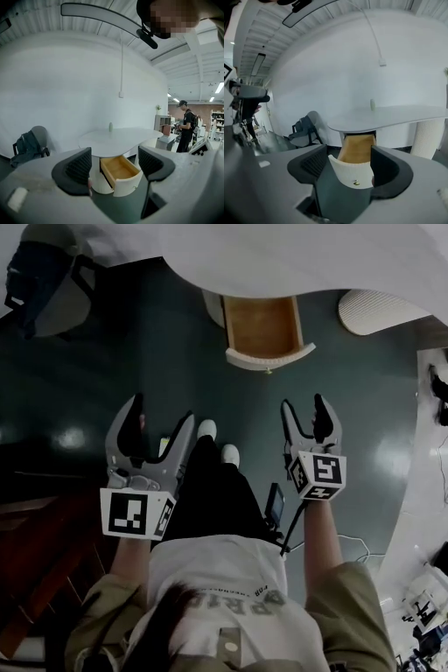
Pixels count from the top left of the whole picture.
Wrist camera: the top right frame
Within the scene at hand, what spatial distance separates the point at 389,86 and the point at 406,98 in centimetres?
28.5

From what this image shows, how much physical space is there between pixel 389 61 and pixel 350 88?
631mm

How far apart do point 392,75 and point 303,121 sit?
4.960 feet

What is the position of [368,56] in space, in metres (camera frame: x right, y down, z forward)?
(0.401, -0.733, 0.719)

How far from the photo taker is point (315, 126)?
974 millimetres

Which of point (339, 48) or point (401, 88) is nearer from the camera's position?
point (401, 88)

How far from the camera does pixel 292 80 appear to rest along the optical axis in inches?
53.50

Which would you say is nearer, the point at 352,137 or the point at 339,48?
the point at 352,137

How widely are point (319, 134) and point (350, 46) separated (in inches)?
60.57

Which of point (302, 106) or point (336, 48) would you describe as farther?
point (302, 106)

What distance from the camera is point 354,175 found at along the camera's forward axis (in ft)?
0.771

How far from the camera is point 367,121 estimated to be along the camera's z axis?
40.0cm

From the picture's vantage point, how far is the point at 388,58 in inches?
24.23

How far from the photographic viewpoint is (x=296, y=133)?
1114 mm

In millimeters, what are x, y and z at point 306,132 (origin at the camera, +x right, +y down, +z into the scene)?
(-507, 348, 1153)

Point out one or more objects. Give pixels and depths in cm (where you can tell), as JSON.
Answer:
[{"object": "small bottle", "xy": [372, 104], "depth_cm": 72.0}, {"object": "small knob", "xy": [356, 183]}, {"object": "drawer", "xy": [357, 153], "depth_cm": 45.0}]

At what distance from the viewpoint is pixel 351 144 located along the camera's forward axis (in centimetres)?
53.4

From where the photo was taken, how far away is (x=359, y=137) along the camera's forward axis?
533 mm
